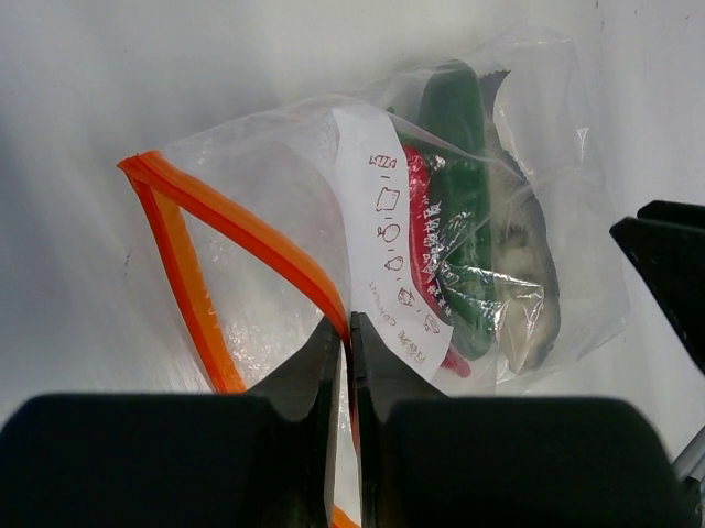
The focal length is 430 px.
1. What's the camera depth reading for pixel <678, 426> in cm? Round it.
50
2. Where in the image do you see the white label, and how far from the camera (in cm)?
<386, 237>, 21 centimetres
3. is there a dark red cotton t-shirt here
Nope.
